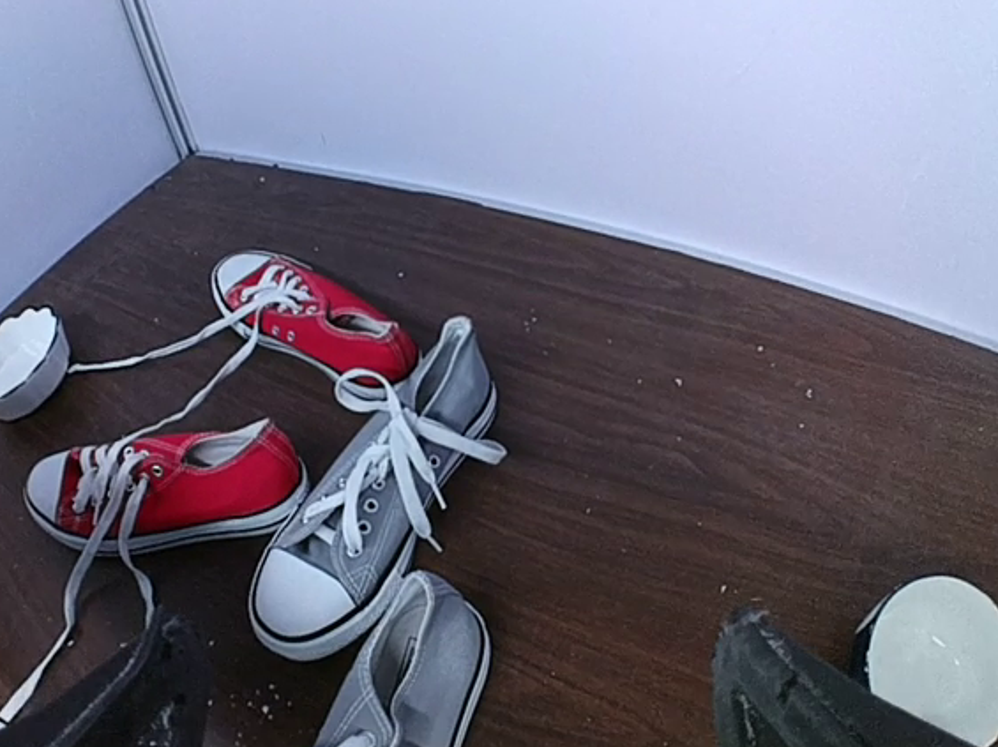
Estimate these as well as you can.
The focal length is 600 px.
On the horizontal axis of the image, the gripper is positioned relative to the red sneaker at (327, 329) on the right.
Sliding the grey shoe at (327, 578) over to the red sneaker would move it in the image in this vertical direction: up.
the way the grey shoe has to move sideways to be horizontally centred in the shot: right.
